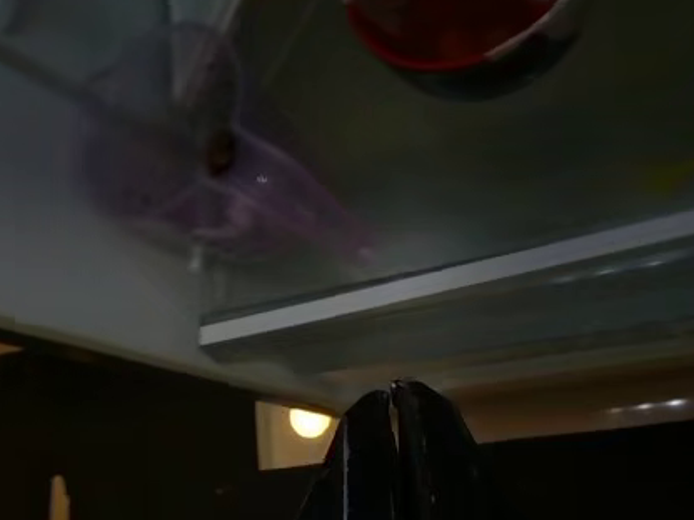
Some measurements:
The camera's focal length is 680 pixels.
Input: Please determine whether the surface at column 276, row 315 is closer to the camera than the surface at column 326, row 390. Write 1 for yes and 0 for no.
Output: 1
Input: depth of the surface at column 327, row 210
Tell me briefly.
Output: Its depth is about 12.7 inches.
Input: What is the distance between the camera and the surface at column 2, row 287? Tell me briefly.
Output: The depth is 11.7 inches.
Input: Which is farther from the spot the photo was taken from, the surface at column 140, row 337 or the surface at column 261, row 157? Tell me briefly.
Output: The surface at column 140, row 337 lies farther out.
Input: Where along the depth axis is the surface at column 97, row 122, counting from the camera? Tell me briefly.
Output: The depth is 14.5 inches.
